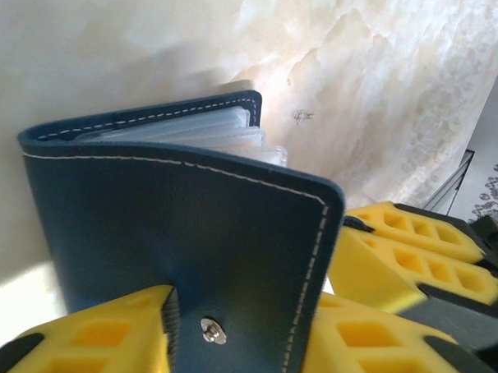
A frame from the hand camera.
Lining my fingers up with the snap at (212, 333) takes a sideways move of 0.5 cm to the left.
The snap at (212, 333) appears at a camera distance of 8.0 cm.
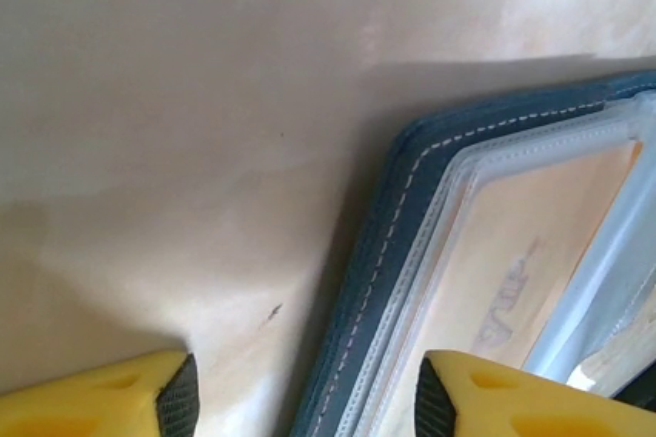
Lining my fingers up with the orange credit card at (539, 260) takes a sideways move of 4.7 cm to the right.
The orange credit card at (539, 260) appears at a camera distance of 12.0 cm.
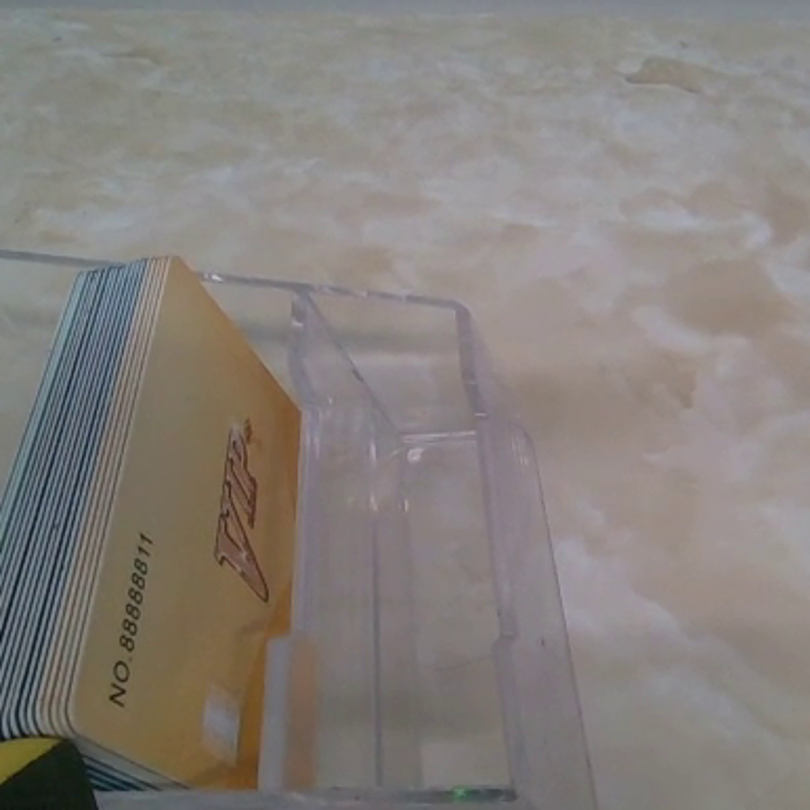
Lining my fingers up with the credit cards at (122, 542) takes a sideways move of 4.8 cm to the left.
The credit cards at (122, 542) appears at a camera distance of 10.6 cm.
